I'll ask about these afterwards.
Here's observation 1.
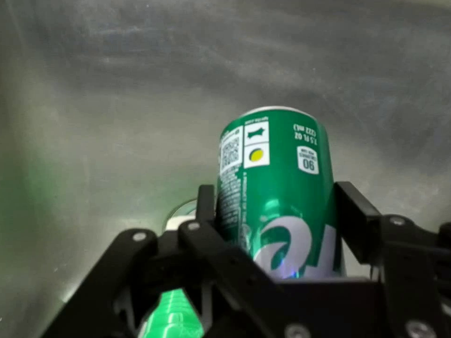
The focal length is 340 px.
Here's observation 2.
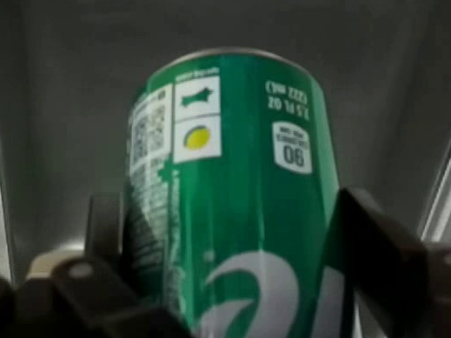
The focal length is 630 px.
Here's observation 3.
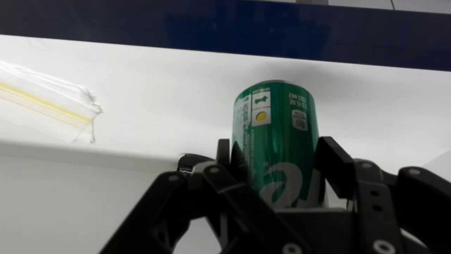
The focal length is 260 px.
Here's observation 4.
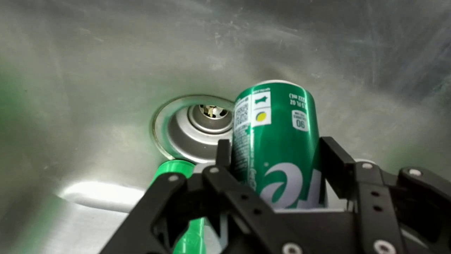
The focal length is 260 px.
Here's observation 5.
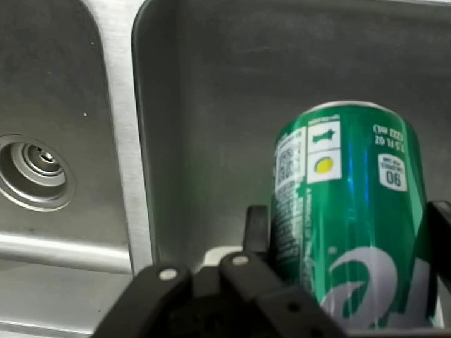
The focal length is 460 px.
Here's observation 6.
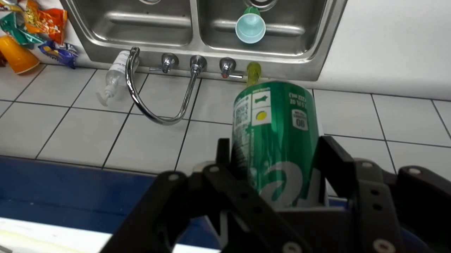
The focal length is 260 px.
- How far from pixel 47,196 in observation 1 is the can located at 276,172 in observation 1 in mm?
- Approximately 242mm.
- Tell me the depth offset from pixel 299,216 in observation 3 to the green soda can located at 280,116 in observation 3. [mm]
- About 55mm further away.
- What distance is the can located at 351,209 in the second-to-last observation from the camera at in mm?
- Looks like 136mm.
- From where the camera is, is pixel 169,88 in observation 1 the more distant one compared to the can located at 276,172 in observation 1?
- Yes
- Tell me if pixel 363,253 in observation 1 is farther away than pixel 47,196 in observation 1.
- No
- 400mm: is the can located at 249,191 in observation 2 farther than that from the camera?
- No
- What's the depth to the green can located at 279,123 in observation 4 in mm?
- It's roughly 143mm from the lens.
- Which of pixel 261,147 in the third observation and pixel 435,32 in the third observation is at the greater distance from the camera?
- My answer is pixel 435,32 in the third observation.
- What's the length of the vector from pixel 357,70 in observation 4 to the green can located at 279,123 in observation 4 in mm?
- Just about 99mm.
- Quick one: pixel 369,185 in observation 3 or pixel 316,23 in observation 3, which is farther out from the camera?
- Probably pixel 316,23 in observation 3.
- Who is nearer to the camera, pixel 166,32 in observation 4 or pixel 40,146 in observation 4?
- Pixel 166,32 in observation 4, it seems.
